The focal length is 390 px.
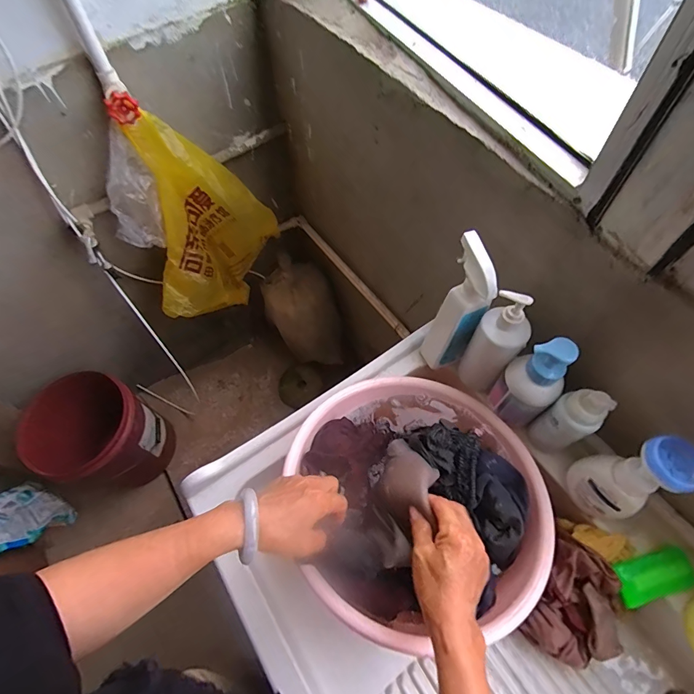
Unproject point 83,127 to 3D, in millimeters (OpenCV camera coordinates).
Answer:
(-628, -522, 926)

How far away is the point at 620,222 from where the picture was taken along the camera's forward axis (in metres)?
0.414

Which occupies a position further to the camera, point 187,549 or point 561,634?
point 561,634

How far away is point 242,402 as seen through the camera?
1525 millimetres

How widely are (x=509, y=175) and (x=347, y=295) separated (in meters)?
0.930

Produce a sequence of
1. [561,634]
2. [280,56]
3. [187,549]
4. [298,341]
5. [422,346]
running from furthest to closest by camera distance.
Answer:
[298,341]
[280,56]
[422,346]
[561,634]
[187,549]

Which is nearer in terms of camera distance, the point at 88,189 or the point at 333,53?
the point at 333,53

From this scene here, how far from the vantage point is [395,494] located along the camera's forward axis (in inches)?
18.47

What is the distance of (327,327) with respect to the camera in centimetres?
145.9

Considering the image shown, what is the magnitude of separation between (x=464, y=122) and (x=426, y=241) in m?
0.285

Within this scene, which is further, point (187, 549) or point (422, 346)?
point (422, 346)

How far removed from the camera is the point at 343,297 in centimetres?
142.1

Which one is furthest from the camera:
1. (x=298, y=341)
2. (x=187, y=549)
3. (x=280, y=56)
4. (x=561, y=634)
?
(x=298, y=341)

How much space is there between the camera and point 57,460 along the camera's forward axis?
102.5 centimetres

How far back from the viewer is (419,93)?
575 millimetres

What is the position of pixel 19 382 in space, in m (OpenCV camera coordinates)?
(-0.966, 0.104, 1.146)

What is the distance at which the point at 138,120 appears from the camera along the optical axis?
810 millimetres

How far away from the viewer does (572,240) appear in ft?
1.551

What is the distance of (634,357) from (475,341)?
0.196m

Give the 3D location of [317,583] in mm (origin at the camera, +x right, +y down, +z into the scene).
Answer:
(-34, 275, 452)

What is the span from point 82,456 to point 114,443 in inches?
3.14

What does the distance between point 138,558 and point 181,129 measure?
0.952 m

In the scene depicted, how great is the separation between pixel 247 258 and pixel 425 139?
0.618m
